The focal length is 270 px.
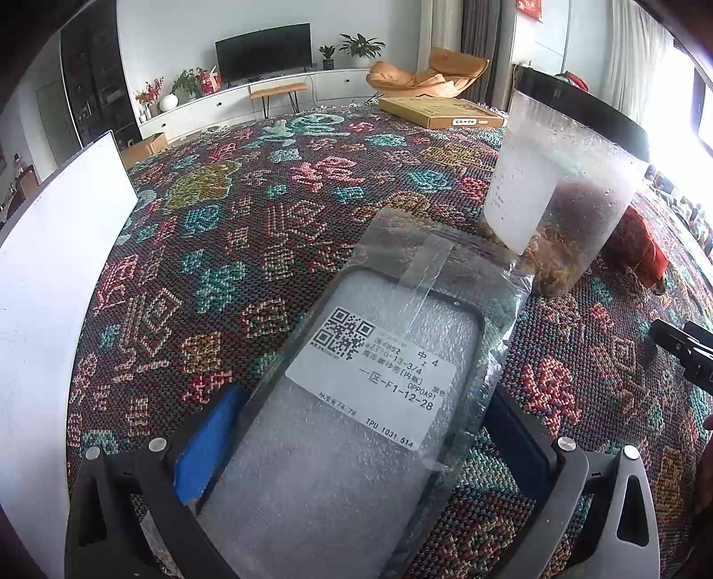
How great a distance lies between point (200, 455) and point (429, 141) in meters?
0.36

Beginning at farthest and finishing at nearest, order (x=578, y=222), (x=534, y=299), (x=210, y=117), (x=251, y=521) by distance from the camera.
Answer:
(x=210, y=117)
(x=534, y=299)
(x=578, y=222)
(x=251, y=521)

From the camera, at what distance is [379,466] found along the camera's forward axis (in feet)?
0.26

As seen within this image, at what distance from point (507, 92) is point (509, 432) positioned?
2.79m

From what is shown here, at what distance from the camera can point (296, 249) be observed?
170 millimetres

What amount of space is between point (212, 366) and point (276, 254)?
81 millimetres

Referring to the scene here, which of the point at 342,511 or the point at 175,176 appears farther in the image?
the point at 175,176

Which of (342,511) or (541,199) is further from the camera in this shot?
(541,199)

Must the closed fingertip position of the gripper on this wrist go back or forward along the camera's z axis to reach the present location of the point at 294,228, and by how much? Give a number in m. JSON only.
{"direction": "forward", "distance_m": 0.052}

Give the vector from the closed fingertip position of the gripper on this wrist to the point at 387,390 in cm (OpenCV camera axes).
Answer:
(1.0, -0.5, -3.6)

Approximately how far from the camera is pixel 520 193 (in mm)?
120

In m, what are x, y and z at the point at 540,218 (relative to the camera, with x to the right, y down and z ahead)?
(0.094, -0.046, 0.116)

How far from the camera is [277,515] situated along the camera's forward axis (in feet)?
0.23

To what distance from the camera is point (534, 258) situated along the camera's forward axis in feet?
0.44

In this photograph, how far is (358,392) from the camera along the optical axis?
95 millimetres

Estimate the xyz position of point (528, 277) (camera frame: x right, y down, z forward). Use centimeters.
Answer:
(8.4, -1.5, 11.8)

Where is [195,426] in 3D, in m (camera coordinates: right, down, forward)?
(-0.054, 0.039, 0.073)

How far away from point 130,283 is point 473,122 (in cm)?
48.9

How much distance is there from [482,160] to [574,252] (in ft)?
0.63

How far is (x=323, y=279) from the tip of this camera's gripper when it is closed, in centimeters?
6.0

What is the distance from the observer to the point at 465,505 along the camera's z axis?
86 mm

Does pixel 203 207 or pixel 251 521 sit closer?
pixel 251 521

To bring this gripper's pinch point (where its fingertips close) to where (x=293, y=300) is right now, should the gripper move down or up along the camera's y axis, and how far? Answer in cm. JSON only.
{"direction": "up", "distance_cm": 3.8}

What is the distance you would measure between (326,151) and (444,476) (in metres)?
0.30

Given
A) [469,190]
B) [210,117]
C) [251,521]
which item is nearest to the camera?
[251,521]

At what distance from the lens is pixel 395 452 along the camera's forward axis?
83mm

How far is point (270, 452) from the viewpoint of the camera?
8.3 cm
